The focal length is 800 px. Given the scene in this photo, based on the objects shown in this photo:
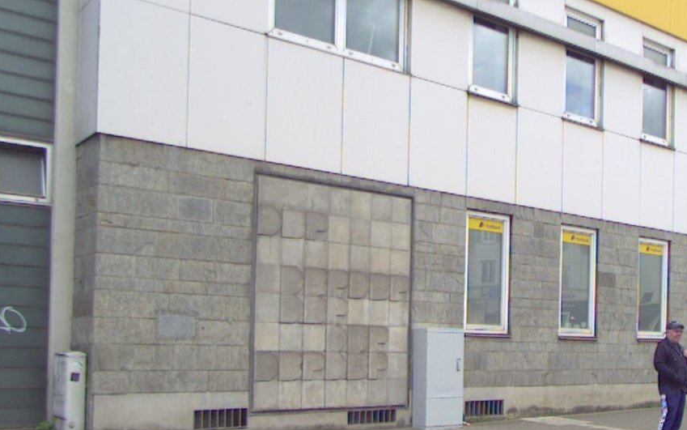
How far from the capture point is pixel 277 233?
35.3 feet

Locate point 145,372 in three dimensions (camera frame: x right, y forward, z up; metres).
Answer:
(-2.39, 9.58, -1.83)

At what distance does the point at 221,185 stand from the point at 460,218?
4.17 meters

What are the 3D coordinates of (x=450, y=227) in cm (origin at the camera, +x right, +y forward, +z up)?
(169, 1257, -20)

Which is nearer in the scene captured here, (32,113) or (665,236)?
(32,113)

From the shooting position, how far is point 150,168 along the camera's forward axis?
988cm

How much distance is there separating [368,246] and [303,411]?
250 cm

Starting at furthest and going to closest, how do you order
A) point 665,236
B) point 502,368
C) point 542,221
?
1. point 665,236
2. point 542,221
3. point 502,368

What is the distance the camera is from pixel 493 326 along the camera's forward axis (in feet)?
42.8

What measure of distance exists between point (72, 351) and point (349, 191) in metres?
4.35

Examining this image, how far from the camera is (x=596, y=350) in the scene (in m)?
14.5

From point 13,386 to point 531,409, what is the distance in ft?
26.7

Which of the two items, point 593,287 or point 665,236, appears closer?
point 593,287

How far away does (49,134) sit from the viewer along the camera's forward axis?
33.2 ft

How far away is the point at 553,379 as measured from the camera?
45.1 feet

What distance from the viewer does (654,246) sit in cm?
1592

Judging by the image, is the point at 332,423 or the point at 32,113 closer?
the point at 32,113

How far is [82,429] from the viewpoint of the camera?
9172mm

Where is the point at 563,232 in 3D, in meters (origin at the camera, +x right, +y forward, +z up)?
(3.99, 14.37, -0.31)

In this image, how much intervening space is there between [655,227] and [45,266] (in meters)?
11.5

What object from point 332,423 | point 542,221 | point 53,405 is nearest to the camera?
point 53,405

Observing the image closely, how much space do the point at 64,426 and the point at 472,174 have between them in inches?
282

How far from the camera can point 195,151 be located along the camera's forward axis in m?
10.2
